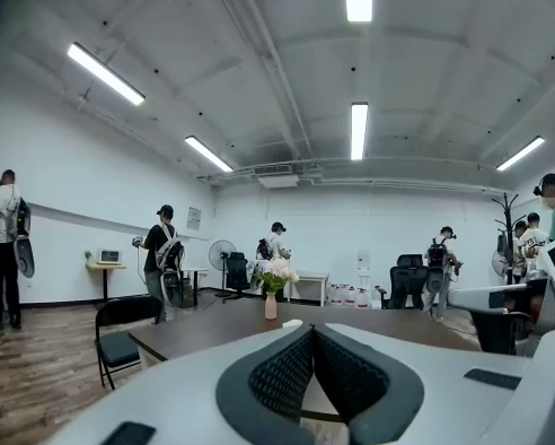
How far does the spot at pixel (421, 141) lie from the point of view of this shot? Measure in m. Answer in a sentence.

Relative to the camera, the spot at pixel (421, 141) sits at a depth of 2.69 m.

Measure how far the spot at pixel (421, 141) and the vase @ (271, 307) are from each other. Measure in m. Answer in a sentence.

In the real scene, the spot at pixel (421, 141) and the vase @ (271, 307) are separated by 4.18 m, point to point.

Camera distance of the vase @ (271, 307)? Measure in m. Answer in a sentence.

In this image, the depth of the vase @ (271, 307) is roughly 0.75 m.

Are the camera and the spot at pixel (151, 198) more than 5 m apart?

no

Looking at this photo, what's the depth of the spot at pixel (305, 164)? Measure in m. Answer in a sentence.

The camera's distance to the spot at pixel (305, 164) comes out to 3.60 m.

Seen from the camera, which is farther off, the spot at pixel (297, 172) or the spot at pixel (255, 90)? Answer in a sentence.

Between the spot at pixel (297, 172) and the spot at pixel (255, 90), the more distant from the lens is the spot at pixel (297, 172).

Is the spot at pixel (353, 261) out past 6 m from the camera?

no

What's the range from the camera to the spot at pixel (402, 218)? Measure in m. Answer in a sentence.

The z-distance from the camera to the spot at pixel (402, 218) is 3.04 m.

